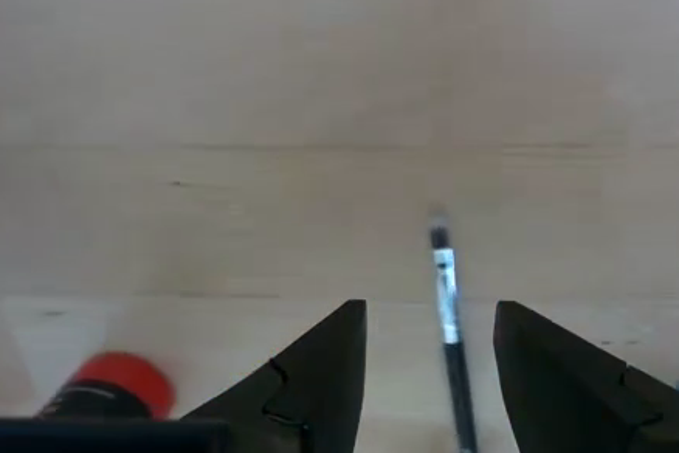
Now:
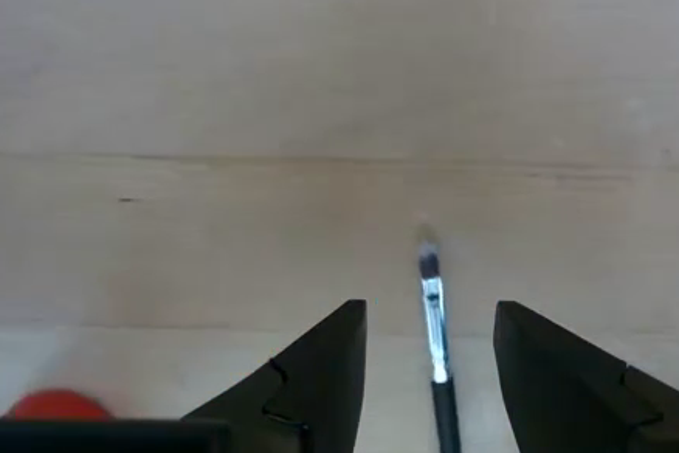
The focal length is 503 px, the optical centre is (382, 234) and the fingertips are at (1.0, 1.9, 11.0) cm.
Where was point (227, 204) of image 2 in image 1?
[263, 186]
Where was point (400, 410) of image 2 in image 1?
[414, 372]
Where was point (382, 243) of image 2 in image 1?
[397, 218]
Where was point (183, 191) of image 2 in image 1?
[226, 176]
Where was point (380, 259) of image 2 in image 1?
[396, 234]
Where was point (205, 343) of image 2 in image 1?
[246, 312]
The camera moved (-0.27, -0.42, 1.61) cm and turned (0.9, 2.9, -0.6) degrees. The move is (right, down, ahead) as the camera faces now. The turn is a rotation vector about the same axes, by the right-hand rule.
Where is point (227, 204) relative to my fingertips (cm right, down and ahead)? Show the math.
In image 1: (263, 186)
Lens distortion: small
Without the rotation = (263, 186) rotated by (-0.9, -2.9, 0.6) degrees = (236, 192)
Shift in y = 192 - 204 = -12 px
Pixels from centre = 192 - 234 = -42 px
Depth = (focal length * move down - pixels from centre * move ahead) / shift = (503 * (-0.42) - (-42) * 1.61) / (-12) = (-211.26 - (-67.62)) / (-12) = -143.64 / (-12) = 12.0 cm
Right of the camera = (x - centre x) * depth / focal length = (227 - 382) * 12.0 / 503 = -3.7 cm
Down from the camera = (y - centre y) * depth / focal length = (204 - 234) * 12.0 / 503 = -0.7 cm
Offset = (right, down, depth) - fingertips = (-3.7, -0.7, 12.0) - (1.0, 1.9, 11.0) = (-4.7, -2.6, 1.0) cm
Would the fingertips close on that exact spot? no
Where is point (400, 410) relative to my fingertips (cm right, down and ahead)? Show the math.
In image 1: (414, 372)
Lens distortion: small
Without the rotation = (414, 372) rotated by (-0.9, -2.9, 0.6) degrees = (387, 380)
Shift in y = 380 - 410 = -30 px
Pixels from centre = 380 - 234 = 146 px
Depth = (focal length * move down - pixels from centre * move ahead) / shift = (503 * (-0.42) - 146 * 1.61) / (-30) = (-211.26 - 235.06) / (-30) = -446.32 / (-30) = 14.9 cm
Right of the camera = (x - centre x) * depth / focal length = (400 - 382) * 14.9 / 503 = 0.5 cm
Down from the camera = (y - centre y) * depth / focal length = (410 - 234) * 14.9 / 503 = 5.2 cm
Offset = (right, down, depth) - fingertips = (0.5, 5.2, 14.9) - (1.0, 1.9, 11.0) = (-0.5, 3.3, 3.9) cm
Would the fingertips close on that exact spot? no
